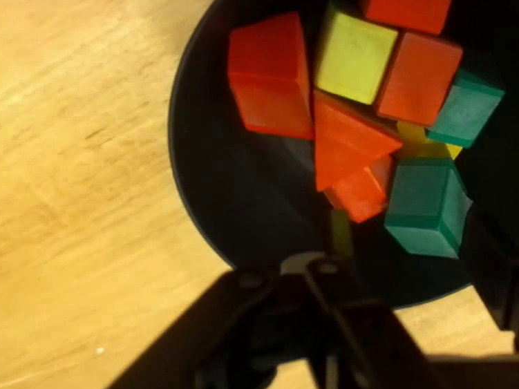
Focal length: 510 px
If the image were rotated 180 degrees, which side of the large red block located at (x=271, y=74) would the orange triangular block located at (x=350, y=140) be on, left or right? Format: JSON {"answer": "left"}
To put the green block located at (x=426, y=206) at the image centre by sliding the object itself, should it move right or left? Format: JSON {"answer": "left"}
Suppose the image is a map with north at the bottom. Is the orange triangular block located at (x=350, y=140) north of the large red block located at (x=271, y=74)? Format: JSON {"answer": "yes"}
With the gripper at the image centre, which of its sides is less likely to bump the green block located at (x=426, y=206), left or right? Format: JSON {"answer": "left"}
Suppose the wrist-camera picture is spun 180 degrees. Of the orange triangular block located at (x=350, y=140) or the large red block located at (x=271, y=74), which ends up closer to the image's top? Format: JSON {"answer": "the orange triangular block"}
